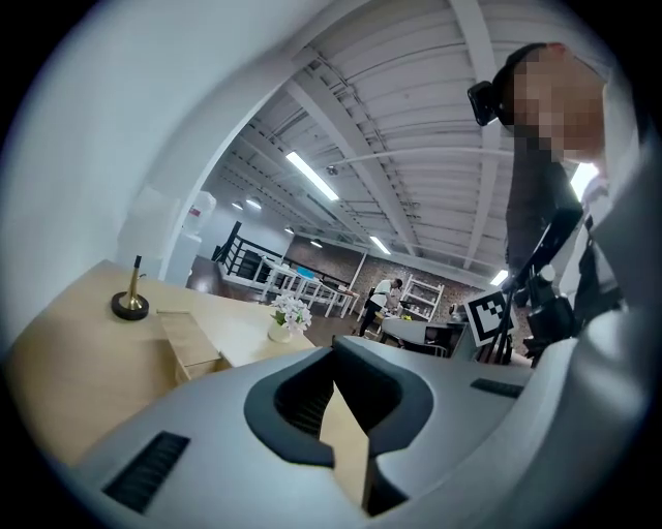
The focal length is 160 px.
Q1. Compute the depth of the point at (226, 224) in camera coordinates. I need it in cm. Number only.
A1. 451.3

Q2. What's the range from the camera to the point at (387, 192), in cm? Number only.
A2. 247.1

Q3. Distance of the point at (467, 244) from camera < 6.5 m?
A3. Yep.

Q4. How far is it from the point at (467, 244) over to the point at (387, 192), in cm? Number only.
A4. 240.5

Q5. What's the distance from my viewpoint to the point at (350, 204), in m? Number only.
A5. 3.937

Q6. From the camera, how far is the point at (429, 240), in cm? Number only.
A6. 368.9

